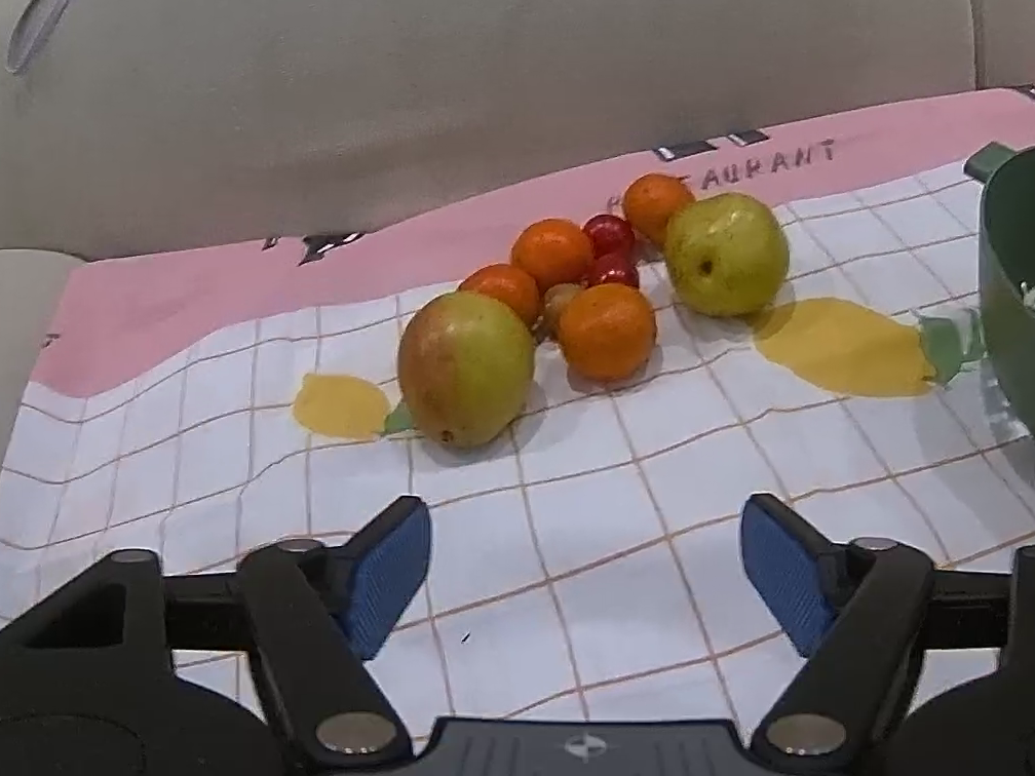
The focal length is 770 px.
the green pear at column 725, row 242 grasp width	5.9 centimetres
range to the green pear at column 725, row 242	35.4 centimetres
